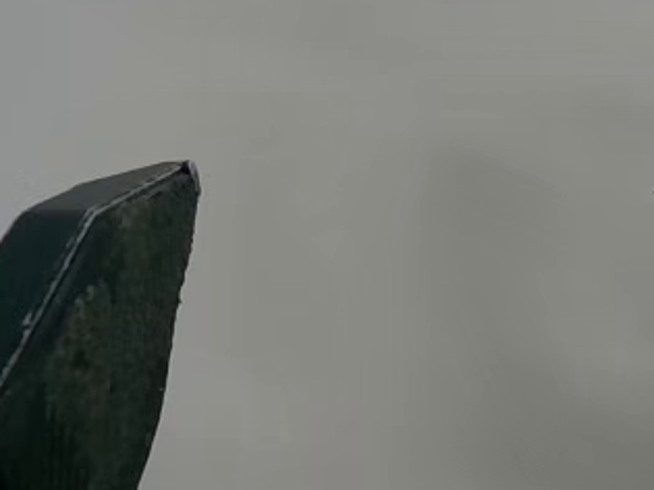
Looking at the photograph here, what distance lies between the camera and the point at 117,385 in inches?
2.99

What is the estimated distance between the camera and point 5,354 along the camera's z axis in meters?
0.062

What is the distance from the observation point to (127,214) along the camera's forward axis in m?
0.080

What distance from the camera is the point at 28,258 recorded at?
70 millimetres

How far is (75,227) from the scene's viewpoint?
0.072 meters

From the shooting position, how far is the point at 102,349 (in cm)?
7.3

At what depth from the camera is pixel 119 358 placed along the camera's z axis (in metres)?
0.077

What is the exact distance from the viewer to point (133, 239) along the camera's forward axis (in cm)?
8.0

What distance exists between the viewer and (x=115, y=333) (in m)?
0.075
